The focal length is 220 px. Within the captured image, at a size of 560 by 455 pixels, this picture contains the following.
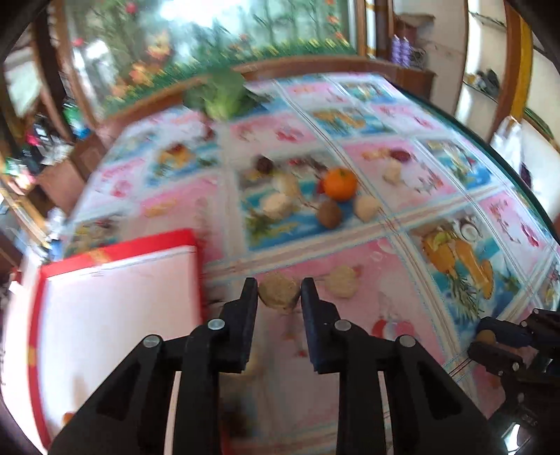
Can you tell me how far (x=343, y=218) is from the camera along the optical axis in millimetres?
196

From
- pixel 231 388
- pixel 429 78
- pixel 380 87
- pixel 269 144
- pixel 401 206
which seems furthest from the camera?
pixel 429 78

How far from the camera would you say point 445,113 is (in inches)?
13.45

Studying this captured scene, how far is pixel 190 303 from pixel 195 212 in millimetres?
105

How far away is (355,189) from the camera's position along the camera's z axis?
195mm

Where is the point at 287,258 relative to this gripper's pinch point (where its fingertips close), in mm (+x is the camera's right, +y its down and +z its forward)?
(9, -12, 48)

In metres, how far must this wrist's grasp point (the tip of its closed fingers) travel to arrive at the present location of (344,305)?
0.056

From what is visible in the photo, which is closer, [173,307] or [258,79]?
[173,307]

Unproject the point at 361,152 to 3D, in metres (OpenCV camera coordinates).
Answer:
(0.113, -0.105, 0.260)

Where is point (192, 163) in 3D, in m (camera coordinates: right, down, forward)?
(-0.125, -0.099, 0.288)

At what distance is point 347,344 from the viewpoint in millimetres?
68

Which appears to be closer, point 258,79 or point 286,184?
point 286,184

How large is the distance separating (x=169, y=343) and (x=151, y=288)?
4.69 inches

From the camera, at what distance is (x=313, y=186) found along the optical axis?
8.94 inches

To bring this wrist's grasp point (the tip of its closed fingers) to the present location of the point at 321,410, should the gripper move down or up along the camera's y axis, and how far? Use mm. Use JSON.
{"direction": "down", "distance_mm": 82}

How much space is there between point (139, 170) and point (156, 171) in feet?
0.171

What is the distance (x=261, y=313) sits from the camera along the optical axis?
0.151 m

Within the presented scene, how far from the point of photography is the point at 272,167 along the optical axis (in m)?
0.245

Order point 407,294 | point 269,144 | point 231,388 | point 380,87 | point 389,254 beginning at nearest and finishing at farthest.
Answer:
point 231,388 < point 407,294 < point 389,254 < point 269,144 < point 380,87

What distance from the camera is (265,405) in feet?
0.355

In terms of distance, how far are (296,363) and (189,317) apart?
88 mm

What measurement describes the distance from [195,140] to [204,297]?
29.1 centimetres

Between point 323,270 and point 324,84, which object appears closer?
point 323,270

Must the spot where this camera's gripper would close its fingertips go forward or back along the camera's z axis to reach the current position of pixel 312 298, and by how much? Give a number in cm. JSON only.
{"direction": "back", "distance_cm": 3.2}

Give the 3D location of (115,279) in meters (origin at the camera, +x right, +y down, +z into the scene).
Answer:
(-0.168, 0.050, 0.172)

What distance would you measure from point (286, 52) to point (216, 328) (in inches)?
55.15

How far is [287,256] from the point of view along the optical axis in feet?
0.587
